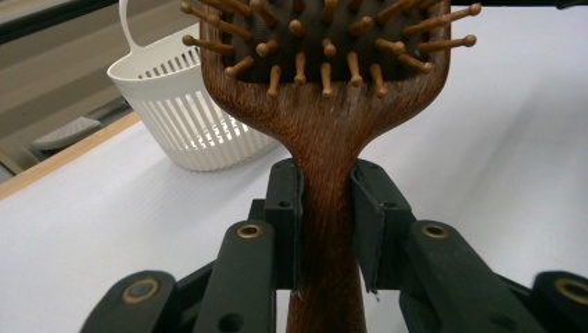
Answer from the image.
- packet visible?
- No
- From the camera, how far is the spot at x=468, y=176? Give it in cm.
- 21.7 centimeters
